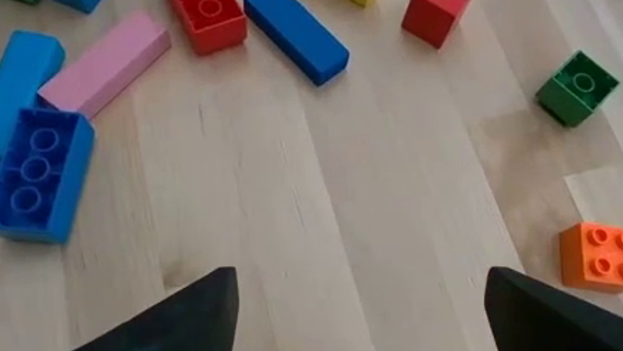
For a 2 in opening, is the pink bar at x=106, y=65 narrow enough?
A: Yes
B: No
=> A
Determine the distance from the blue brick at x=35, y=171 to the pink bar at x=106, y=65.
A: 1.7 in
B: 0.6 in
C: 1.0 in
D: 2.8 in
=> D
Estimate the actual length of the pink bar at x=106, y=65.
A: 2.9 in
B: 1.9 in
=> A
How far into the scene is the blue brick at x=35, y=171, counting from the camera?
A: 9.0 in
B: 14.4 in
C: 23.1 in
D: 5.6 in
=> A
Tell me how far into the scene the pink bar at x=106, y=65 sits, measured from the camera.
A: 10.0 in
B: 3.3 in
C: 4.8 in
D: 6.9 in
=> A
